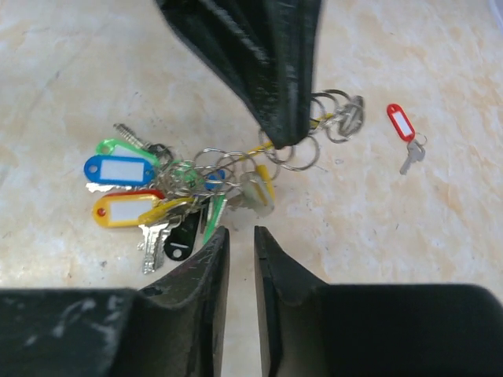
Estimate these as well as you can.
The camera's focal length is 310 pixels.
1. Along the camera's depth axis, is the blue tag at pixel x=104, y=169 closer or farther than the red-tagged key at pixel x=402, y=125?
closer
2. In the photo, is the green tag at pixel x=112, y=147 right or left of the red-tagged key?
left
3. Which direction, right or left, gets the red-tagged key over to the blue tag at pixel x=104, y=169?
left
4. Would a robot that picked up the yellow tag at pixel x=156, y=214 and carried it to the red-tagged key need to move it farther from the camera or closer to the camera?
farther
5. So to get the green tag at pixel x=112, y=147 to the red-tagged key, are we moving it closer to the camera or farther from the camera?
farther
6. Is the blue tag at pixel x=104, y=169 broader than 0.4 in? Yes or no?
yes
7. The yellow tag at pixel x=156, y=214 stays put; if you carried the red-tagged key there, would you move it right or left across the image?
left
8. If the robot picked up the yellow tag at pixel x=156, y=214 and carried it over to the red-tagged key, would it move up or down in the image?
up
